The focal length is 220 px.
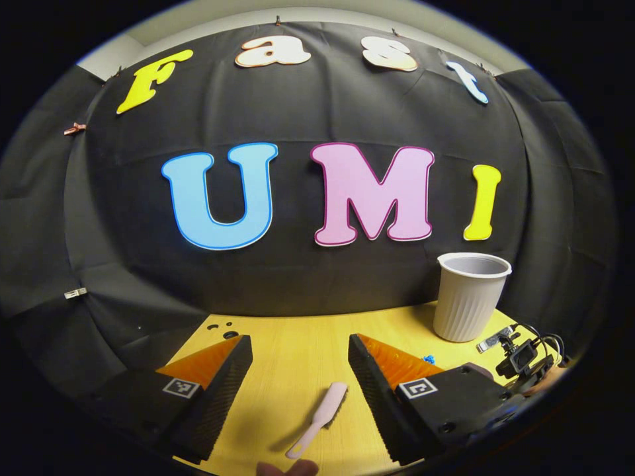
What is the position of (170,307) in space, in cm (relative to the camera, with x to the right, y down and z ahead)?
(-49.4, 27.0, 55.4)

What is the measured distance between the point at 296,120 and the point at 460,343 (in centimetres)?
80.4

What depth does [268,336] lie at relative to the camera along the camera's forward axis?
1.779ft

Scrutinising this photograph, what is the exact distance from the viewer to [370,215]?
19.65 inches

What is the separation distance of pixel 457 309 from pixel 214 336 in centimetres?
70.7

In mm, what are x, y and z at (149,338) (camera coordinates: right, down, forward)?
(-630, 442, 528)

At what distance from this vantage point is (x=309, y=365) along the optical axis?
0.433 metres

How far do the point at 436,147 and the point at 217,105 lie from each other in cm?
56.1

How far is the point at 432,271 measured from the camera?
0.583m

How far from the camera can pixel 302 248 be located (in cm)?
52.2

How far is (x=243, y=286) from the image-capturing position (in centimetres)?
55.1

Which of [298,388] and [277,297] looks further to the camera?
[277,297]

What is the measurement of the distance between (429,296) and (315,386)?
0.487m

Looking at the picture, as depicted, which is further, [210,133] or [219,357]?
[210,133]

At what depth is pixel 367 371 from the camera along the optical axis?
91mm

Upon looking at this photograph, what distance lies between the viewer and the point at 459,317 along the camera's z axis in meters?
0.437
